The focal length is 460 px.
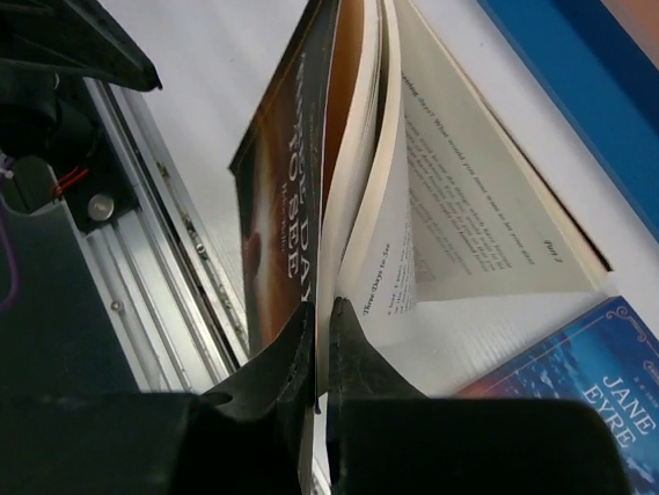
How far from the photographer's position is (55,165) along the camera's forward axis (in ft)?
1.573

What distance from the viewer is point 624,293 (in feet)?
1.280

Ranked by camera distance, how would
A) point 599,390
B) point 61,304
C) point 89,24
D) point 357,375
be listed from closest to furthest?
1. point 357,375
2. point 89,24
3. point 599,390
4. point 61,304

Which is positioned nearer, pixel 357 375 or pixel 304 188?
pixel 357 375

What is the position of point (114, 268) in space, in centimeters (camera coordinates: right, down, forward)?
(-22.0, 2.1, 47.2)

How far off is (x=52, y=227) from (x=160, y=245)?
12.7 cm

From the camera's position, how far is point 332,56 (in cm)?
14.7

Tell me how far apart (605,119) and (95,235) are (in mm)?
512

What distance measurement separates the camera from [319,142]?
5.90 inches

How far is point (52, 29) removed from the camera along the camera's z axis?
168 mm

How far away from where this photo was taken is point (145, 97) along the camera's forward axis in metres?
0.502

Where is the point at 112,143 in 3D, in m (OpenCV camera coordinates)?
(-0.232, -0.112, 0.494)

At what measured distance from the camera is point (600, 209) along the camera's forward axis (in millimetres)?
405

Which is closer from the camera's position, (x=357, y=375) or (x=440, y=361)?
(x=357, y=375)

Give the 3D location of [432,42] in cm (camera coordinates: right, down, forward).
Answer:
(3.4, -6.8, 15.1)

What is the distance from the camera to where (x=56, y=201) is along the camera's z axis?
496mm

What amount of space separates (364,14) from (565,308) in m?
0.349

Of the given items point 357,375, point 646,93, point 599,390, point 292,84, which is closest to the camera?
point 357,375

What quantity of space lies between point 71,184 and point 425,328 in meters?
0.397

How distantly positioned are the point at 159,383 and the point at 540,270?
0.386 metres

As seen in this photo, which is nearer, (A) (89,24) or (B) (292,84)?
(A) (89,24)

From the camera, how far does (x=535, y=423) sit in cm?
3.2

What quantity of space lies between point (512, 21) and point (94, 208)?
1.514ft
